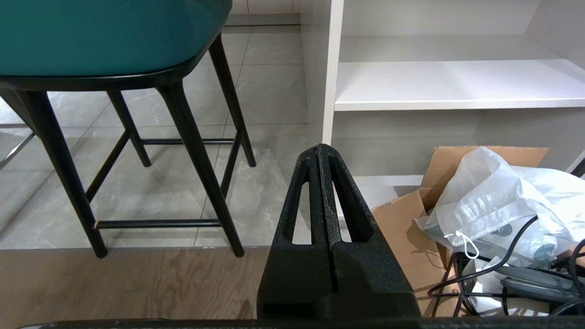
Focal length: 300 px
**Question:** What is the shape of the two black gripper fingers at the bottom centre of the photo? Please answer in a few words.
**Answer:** Tapered, with triangular openings

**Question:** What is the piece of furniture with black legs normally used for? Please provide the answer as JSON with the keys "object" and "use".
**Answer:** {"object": "stool or chair", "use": "sitting"}

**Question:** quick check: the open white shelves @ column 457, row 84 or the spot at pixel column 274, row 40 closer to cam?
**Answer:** the open white shelves @ column 457, row 84

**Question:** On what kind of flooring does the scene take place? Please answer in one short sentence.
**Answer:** The floor has grey tiles and a section of brown wood-look flooring.

